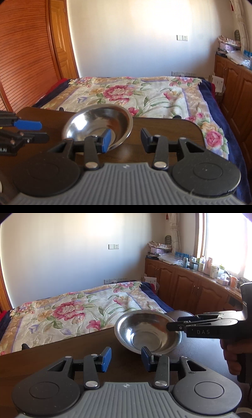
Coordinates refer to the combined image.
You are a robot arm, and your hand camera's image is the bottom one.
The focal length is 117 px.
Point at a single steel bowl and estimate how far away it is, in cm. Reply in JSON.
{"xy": [148, 333], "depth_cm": 24.0}
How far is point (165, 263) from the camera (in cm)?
147.1
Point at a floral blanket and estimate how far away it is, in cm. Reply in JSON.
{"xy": [70, 313], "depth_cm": 78.5}
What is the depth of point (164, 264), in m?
1.500
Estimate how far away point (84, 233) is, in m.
1.271
